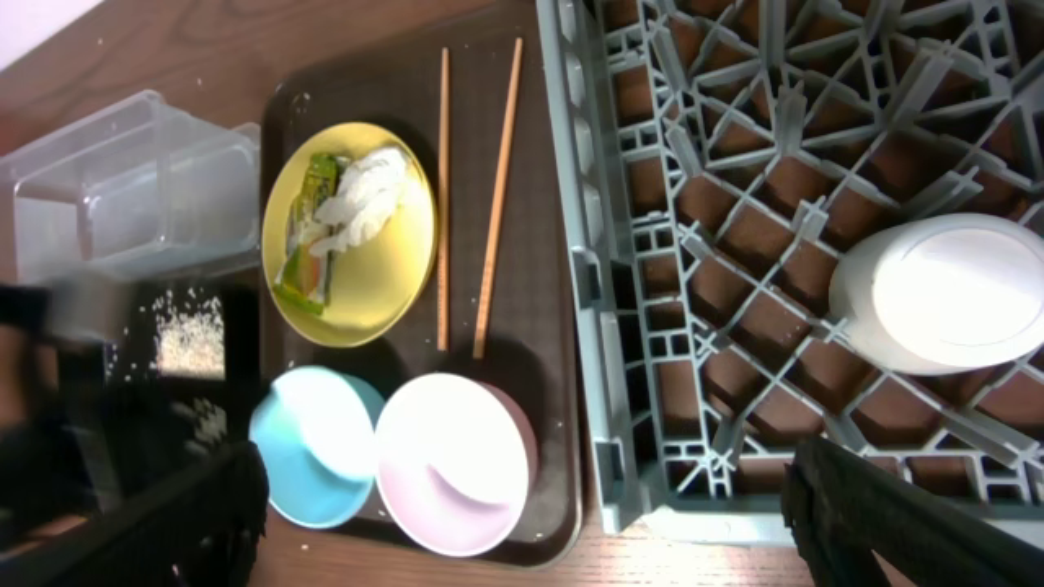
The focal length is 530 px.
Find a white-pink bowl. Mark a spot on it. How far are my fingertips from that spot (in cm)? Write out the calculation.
Where the fingertips would meet: at (515, 485), depth ≈ 9.5 cm
White-pink bowl: at (454, 431), depth ≈ 39.1 cm
Forward = object depth - fingertip depth = 39.1 - 9.5 = 29.6 cm
Right of the fingertips ≈ -4.6 cm
Down from the fingertips ≈ 6.9 cm
Distance = sqrt(forward^2 + right^2 + down^2) = sqrt(29.6^2 + (-4.6)^2 + 6.9^2) = 30.7 cm
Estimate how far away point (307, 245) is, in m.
0.46
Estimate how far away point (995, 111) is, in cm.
26.3
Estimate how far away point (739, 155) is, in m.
0.31
